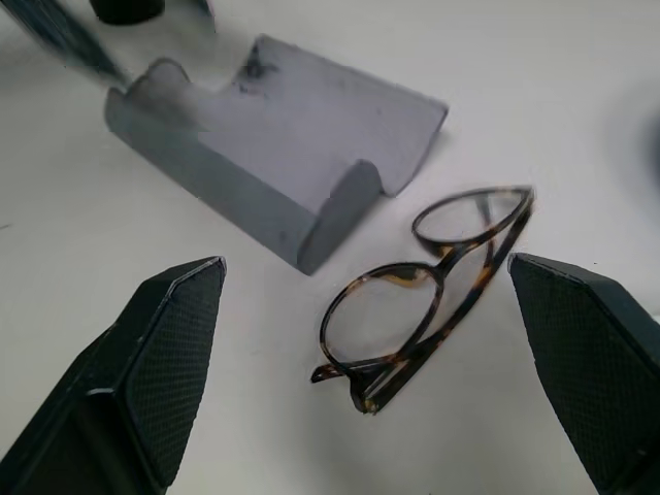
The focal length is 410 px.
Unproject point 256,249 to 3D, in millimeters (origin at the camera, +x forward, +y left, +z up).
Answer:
(196, 34, -2)

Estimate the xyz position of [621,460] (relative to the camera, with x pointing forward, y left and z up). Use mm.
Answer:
(62, -46, -34)

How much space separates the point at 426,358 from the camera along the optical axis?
15.6cm

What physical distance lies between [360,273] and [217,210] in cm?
8.2

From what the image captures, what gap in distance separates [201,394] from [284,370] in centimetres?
7.6

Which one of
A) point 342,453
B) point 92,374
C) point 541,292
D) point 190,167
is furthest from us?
point 190,167

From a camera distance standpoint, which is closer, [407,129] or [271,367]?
[271,367]

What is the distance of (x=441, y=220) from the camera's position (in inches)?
7.90

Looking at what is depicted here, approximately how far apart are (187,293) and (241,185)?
0.382 ft

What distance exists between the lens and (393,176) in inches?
8.65

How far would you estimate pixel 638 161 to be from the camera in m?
0.217

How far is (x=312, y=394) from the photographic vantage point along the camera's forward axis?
0.489ft

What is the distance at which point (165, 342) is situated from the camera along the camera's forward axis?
67 mm

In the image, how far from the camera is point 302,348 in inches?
6.36

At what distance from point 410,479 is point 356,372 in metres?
0.042

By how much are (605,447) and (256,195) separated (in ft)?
0.498

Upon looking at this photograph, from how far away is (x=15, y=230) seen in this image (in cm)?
20.8

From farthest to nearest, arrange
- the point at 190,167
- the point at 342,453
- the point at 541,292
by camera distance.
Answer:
the point at 190,167 → the point at 342,453 → the point at 541,292

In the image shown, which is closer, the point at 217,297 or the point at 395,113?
the point at 217,297

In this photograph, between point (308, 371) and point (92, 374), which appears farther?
point (308, 371)

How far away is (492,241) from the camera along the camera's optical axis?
190mm

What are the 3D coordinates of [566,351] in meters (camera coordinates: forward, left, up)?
(0.076, -0.046, -0.021)

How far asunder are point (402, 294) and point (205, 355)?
0.108 m
